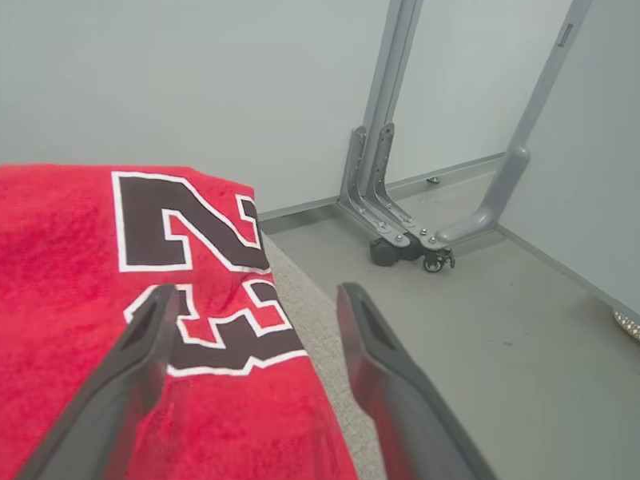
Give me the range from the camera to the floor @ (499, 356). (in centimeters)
76.0
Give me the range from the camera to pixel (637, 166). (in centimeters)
69.6
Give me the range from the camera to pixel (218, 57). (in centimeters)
61.1
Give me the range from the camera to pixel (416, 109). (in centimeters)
95.6
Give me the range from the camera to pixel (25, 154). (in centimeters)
50.6
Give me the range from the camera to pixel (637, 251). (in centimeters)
73.4
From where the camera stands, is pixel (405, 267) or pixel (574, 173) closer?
pixel (574, 173)
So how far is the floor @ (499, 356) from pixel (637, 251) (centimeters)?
27.7
